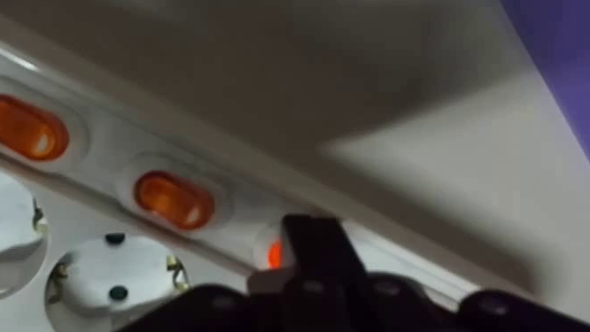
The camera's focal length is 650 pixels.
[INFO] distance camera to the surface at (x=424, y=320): 4.7 inches
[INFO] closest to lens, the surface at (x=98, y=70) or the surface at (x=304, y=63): the surface at (x=98, y=70)
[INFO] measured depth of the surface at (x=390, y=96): 8.3 inches
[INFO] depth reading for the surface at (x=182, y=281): 7.2 inches
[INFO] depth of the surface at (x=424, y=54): 8.3 inches
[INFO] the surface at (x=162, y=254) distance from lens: 7.3 inches
